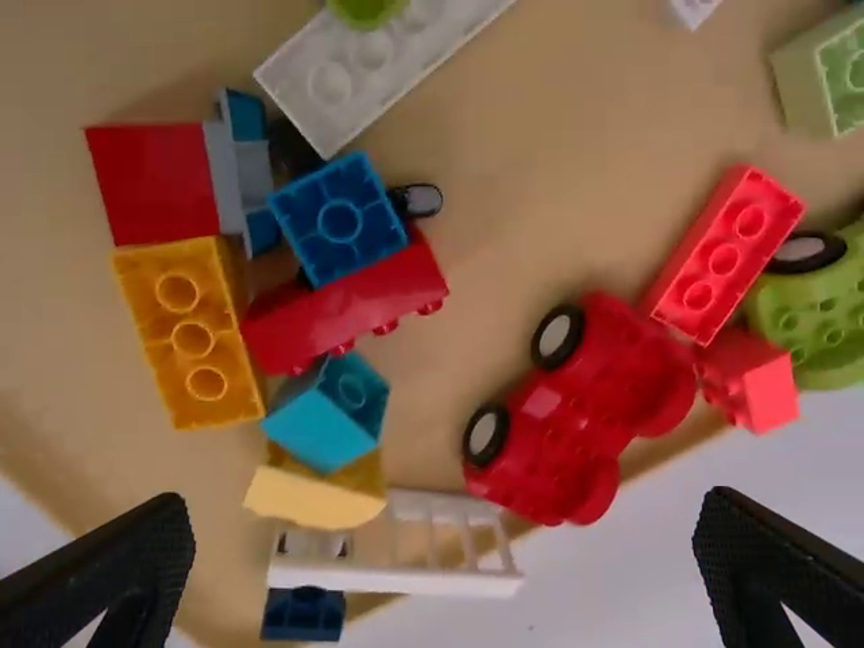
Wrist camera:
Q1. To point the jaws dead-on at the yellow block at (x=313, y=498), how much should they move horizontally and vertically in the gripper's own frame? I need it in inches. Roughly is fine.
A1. 2 in to the left / 3 in down.

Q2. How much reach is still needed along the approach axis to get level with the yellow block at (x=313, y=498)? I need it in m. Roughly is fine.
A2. About 0.08 m.

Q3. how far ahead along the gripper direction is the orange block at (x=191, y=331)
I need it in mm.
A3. About 92 mm.

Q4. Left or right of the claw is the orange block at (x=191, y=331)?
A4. Left.

